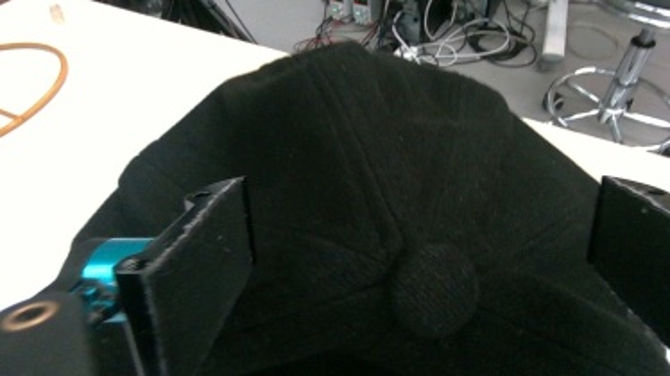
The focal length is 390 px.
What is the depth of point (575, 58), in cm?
135.9
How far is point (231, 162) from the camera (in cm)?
14.3
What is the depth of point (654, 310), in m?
0.076
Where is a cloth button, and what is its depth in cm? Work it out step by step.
Location: (430, 287)
Edge pixels: (436, 244), (436, 337)
Size in pixels = 337 - 244 = 93 px
Actual size ~ 1.9 cm
Depth = focal length * actual size / size in pixels = 390 * 1.9 / 93 = 8.0 cm
